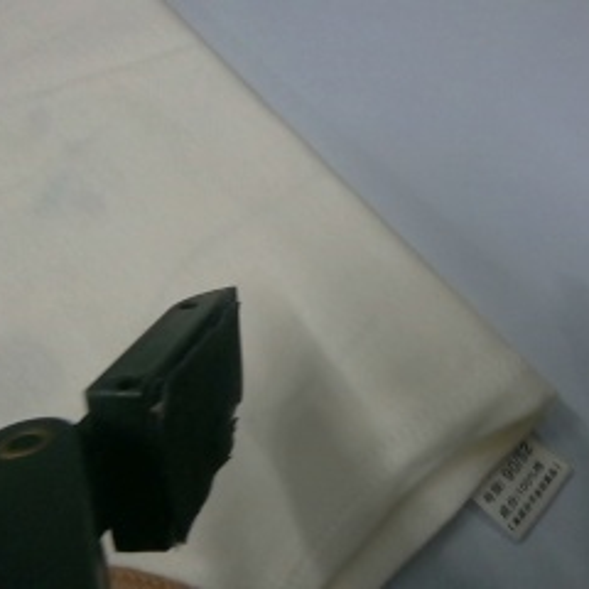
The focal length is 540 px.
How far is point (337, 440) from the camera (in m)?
0.116
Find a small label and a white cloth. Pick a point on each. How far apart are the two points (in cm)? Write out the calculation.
Small label: at (521, 487), depth ≈ 10.9 cm
White cloth: at (87, 185), depth ≈ 15.3 cm
Difference in the image plane ≈ 13.3 cm
Depth difference = 15.3 − 10.9 = 4.4 cm
Distance = √(difference in the image plane² + depth difference²) = √(13.3² + 4.4²) = 14.0 cm
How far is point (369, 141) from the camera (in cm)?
15.5
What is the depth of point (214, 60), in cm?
17.5
